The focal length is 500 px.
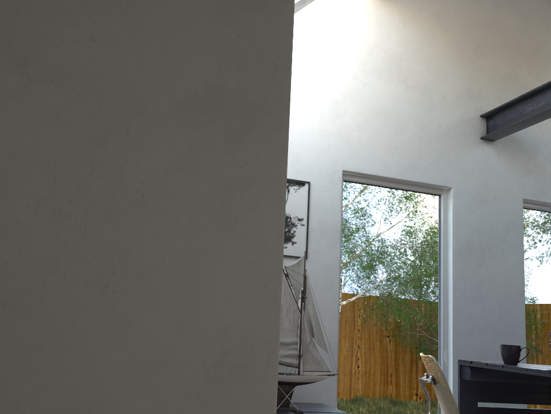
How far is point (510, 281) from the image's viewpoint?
4336mm

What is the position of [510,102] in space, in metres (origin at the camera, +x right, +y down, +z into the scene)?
(1.83, -0.80, 4.29)

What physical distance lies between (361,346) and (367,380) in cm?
26

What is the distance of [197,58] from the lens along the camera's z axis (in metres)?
1.74

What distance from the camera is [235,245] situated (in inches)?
65.1

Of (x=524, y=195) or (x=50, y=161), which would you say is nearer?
(x=50, y=161)

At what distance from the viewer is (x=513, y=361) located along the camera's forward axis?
2908 millimetres

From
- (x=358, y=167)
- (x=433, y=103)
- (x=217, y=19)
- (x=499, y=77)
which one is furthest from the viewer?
(x=499, y=77)

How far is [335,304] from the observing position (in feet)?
12.2

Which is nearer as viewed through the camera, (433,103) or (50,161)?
(50,161)

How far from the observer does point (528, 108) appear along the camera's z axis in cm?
418

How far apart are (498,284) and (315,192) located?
5.65 ft

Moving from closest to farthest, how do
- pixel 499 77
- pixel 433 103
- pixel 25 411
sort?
1. pixel 25 411
2. pixel 433 103
3. pixel 499 77

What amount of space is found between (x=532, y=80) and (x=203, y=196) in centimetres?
418

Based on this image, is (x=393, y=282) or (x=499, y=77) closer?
(x=393, y=282)

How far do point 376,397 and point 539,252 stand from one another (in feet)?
6.51

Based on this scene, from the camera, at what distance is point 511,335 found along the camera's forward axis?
167 inches

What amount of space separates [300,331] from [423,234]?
163 cm

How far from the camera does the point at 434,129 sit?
436 centimetres

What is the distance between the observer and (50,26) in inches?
62.0

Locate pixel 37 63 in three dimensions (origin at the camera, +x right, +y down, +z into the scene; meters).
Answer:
(-0.74, -0.45, 1.54)

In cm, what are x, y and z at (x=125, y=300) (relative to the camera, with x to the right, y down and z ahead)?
(-46, 29, 148)

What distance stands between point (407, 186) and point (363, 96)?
31.2 inches
